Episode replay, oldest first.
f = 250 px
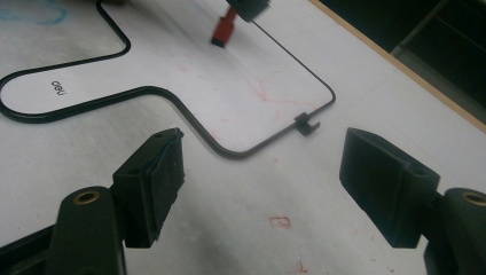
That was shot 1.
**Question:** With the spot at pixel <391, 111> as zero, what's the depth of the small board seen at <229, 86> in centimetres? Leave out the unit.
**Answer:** -7.9

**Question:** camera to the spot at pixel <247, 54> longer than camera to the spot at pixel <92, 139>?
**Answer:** yes

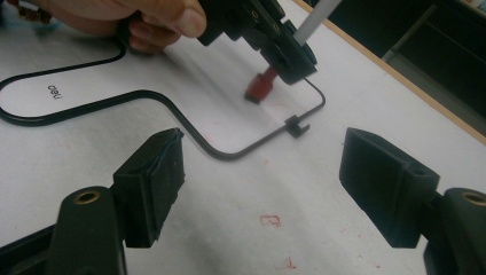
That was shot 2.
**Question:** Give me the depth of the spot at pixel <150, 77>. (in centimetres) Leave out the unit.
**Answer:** 19.9

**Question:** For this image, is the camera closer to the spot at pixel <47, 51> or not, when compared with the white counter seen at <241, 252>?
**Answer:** no

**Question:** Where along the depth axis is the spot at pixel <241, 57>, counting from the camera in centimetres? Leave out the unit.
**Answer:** 26.3

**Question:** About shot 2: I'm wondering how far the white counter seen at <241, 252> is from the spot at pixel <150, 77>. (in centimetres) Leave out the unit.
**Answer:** 14.6

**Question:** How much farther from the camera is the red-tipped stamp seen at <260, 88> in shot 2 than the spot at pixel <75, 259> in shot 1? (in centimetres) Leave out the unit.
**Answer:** 16.1

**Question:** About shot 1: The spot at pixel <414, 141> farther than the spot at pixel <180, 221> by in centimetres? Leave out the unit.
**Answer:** 13.5

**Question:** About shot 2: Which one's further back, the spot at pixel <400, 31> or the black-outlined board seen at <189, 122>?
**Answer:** spot at pixel <400, 31>

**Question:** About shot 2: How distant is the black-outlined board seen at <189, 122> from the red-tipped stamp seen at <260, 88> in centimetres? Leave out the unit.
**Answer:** 6.6

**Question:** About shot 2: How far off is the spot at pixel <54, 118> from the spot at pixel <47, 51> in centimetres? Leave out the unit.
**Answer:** 7.0

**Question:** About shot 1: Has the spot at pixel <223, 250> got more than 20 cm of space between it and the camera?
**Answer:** no

